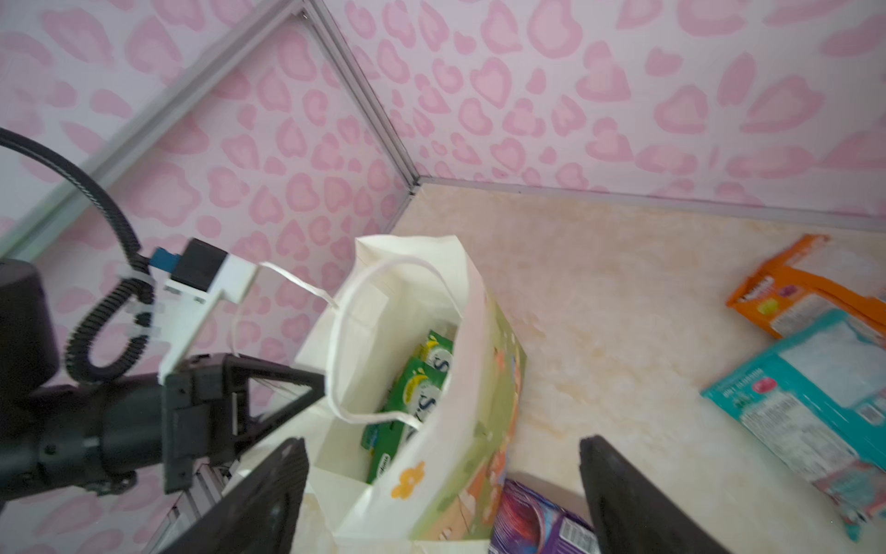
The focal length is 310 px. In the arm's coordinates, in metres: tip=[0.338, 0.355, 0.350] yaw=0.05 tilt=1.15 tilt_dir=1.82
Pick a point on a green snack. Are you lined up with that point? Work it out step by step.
Green snack: pixel (416, 387)
Spot straight below the gripper: (566, 503)
Offset right in the image ≈ -0.130 m
Offset up in the image ≈ 0.106 m
Image right, in the arm's axes = (cos(yaw), sin(yaw)) = (cos(0.05), sin(0.05)) = (0.999, 0.050)
Image up, in the arm's axes = (-sin(yaw), cos(yaw)) = (-0.050, 0.999)
Move = offset right × image right + offset up × image up = -0.130 × (0.999, 0.050) + 0.106 × (-0.050, 0.999) = (-0.135, 0.099) m
New position = tip + move = (0.338, 0.355) + (-0.135, 0.099) = (0.203, 0.454) m
Length of the move = √((-0.135)² + 0.099²) = 0.167 m
Lined up (within 0.02 m)? 0.167 ≥ 0.02, so no
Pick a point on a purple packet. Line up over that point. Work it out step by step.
Purple packet: pixel (536, 527)
Spot straight below the gripper: (566, 503)
Offset right in the image ≈ -0.031 m
Offset up in the image ≈ -0.019 m
Image right, in the arm's axes = (cos(yaw), sin(yaw)) = (cos(0.05), sin(0.05)) = (0.999, 0.050)
Image up, in the arm's axes = (-sin(yaw), cos(yaw)) = (-0.050, 0.999)
Move = offset right × image right + offset up × image up = -0.031 × (0.999, 0.050) + (-0.019) × (-0.050, 0.999) = (-0.030, -0.021) m
New position = tip + move = (0.338, 0.355) + (-0.030, -0.021) = (0.308, 0.334) m
Length of the move = √((-0.030)² + (-0.021)²) = 0.037 m
Lined up already (within 0.02 m)? 0.037 ≥ 0.02, so no
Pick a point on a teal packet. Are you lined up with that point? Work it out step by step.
Teal packet: pixel (807, 395)
Spot straight below the gripper: (566, 503)
Offset right in the image ≈ 0.232 m
Offset up in the image ≈ 0.069 m
Image right, in the arm's axes = (cos(yaw), sin(yaw)) = (cos(0.05), sin(0.05)) = (0.999, 0.050)
Image up, in the arm's axes = (-sin(yaw), cos(yaw)) = (-0.050, 0.999)
Move = offset right × image right + offset up × image up = 0.232 × (0.999, 0.050) + 0.069 × (-0.050, 0.999) = (0.228, 0.081) m
New position = tip + move = (0.338, 0.355) + (0.228, 0.081) = (0.566, 0.436) m
Length of the move = √(0.228² + 0.081²) = 0.242 m
Lined up (within 0.02 m)? 0.242 ≥ 0.02, so no
